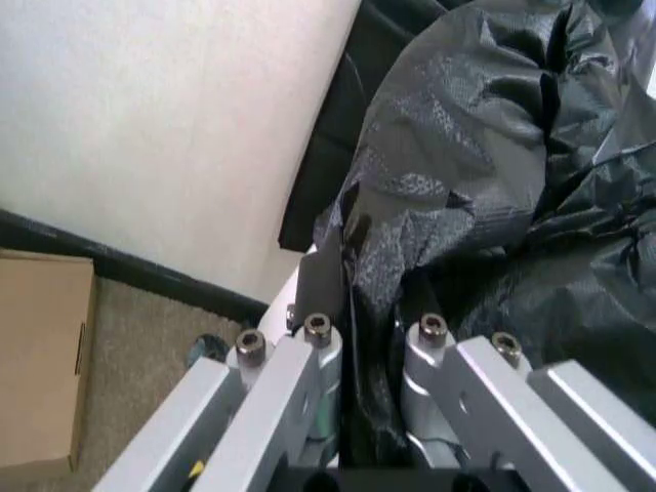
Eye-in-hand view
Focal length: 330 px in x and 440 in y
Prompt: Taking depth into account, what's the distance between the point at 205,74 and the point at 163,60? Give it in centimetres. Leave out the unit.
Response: 3.8

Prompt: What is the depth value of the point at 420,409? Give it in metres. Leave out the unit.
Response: 0.089

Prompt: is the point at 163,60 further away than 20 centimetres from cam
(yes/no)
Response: Yes.

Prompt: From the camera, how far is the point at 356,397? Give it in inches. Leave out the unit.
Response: 3.8

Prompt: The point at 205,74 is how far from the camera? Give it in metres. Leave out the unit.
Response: 0.318

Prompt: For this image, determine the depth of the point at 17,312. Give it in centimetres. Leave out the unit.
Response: 38.0

